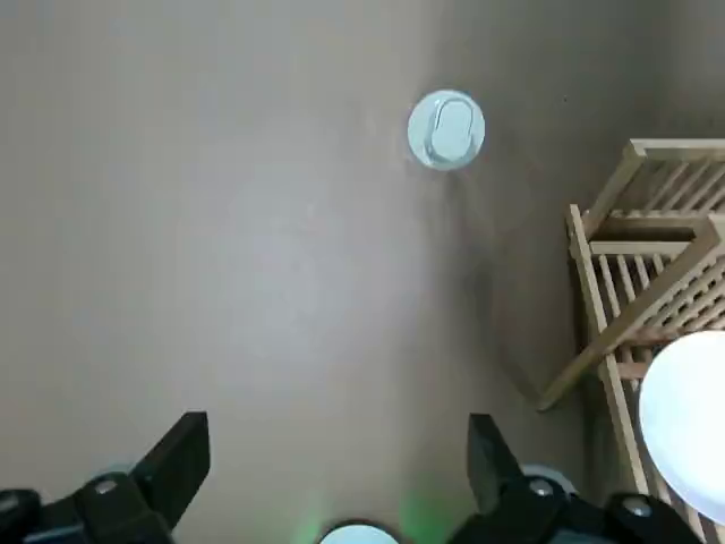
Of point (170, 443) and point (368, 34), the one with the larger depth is point (368, 34).
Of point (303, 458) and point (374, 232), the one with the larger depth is point (303, 458).
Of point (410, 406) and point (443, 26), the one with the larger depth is point (410, 406).
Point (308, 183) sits 0.57 m from the camera.
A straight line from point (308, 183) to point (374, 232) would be 0.11 m long.
